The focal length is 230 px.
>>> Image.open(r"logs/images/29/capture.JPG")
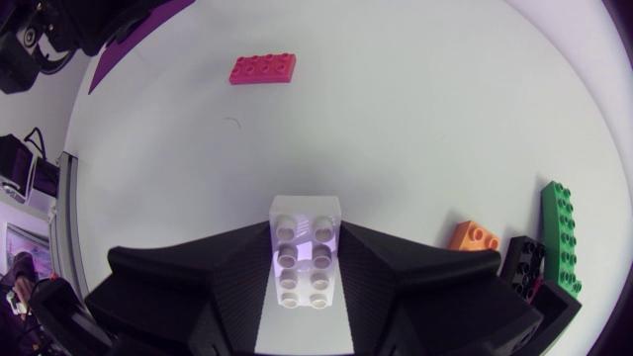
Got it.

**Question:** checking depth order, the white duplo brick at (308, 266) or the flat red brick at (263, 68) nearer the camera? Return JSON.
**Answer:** {"answer": "white duplo brick"}

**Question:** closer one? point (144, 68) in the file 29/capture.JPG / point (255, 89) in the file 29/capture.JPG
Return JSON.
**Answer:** {"answer": "point (255, 89) in the file 29/capture.JPG"}

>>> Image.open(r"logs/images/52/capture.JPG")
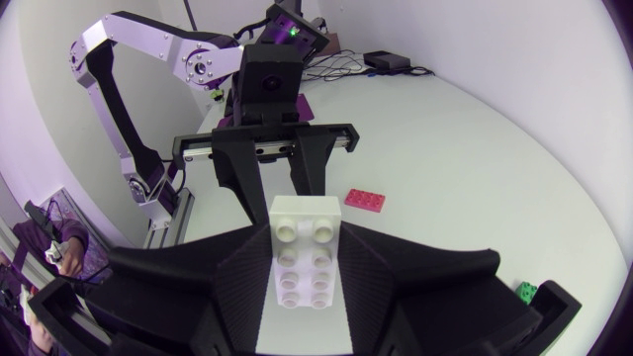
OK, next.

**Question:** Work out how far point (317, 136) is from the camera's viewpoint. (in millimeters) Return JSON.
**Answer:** {"answer_mm": 176}

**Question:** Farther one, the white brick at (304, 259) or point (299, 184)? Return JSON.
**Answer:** {"answer": "point (299, 184)"}

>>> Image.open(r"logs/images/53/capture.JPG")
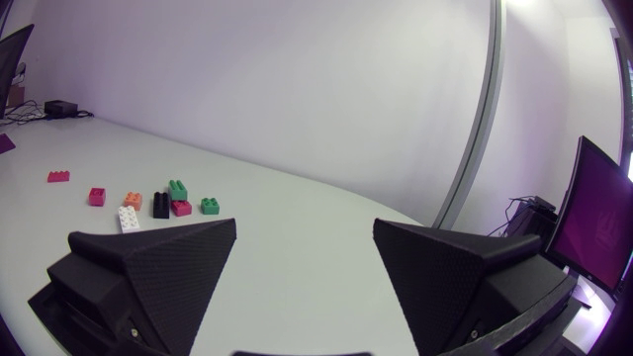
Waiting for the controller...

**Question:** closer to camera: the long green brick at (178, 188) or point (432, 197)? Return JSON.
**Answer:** {"answer": "long green brick at (178, 188)"}

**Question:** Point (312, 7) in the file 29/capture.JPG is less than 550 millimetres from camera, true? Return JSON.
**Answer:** {"answer": true}

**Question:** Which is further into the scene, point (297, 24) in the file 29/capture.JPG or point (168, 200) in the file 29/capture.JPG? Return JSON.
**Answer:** {"answer": "point (297, 24) in the file 29/capture.JPG"}

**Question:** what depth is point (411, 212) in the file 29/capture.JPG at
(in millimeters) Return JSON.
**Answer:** {"answer_mm": 142}

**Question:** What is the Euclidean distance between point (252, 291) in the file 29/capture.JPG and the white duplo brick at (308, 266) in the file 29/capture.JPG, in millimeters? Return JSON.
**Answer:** {"answer_mm": 36}

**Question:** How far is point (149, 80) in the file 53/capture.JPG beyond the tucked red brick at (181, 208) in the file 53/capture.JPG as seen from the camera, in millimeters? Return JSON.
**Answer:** {"answer_mm": 335}

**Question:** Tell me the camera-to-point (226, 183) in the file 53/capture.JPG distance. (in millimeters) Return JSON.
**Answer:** {"answer_mm": 565}

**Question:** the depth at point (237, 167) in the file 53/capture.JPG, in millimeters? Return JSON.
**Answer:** {"answer_mm": 699}

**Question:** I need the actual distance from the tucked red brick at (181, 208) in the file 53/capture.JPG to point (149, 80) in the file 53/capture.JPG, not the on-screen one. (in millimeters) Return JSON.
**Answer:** {"answer_mm": 675}

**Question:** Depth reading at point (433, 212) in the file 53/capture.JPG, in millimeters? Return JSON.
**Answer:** {"answer_mm": 877}

